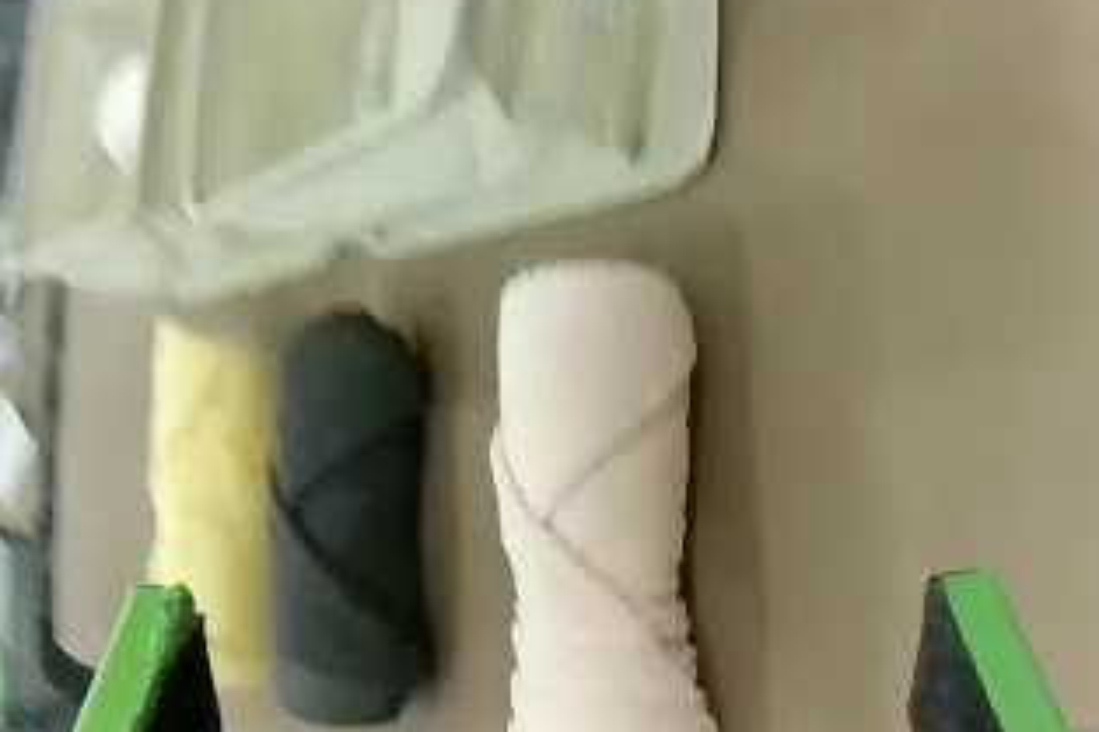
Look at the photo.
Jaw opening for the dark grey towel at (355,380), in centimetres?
7.4
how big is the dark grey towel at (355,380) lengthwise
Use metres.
0.204
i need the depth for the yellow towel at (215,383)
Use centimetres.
74.1
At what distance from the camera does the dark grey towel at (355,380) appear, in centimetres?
61.2
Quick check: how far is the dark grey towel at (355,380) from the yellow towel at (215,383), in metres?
0.171
